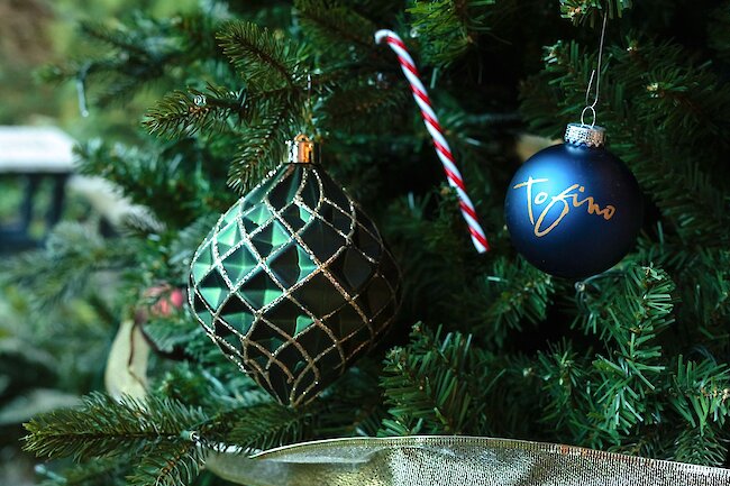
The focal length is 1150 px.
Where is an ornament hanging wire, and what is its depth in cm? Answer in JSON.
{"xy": [598, 79], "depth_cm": 57.1}
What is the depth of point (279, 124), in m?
0.60
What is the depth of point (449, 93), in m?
0.70
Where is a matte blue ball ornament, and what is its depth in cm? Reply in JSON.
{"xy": [574, 207], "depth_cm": 55.8}
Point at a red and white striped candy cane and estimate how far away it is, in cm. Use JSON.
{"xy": [436, 135], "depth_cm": 63.1}
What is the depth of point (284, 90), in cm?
60.1
